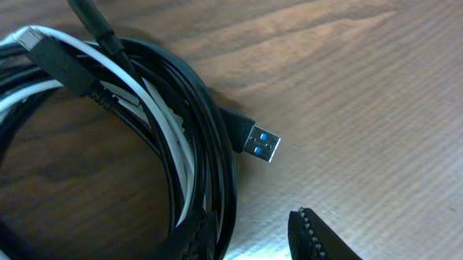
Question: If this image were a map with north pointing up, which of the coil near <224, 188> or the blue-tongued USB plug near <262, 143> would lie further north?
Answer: The blue-tongued USB plug

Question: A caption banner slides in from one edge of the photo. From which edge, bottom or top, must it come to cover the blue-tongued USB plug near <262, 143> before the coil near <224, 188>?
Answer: Top

